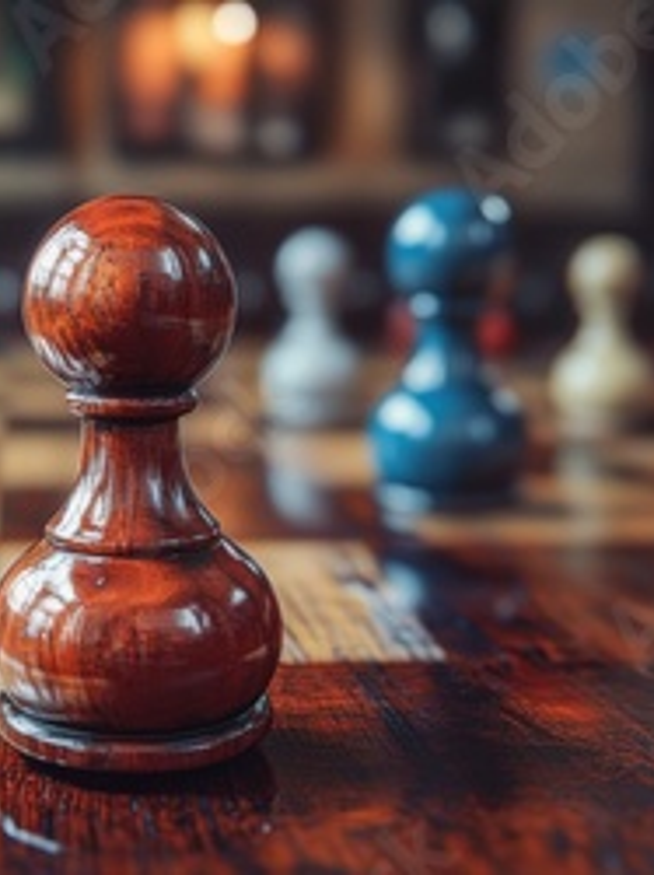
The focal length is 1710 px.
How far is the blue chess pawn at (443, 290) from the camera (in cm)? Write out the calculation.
Edge pixels: (435, 188), (451, 505)
Physical size ≈ 5.3 cm
Size in pixels = √((451 - 435)² + (505 - 188)²) = 317 px
Depth = focal length · physical size / size in pixels = 1710 · 5.3 / 317 = 28.6 cm
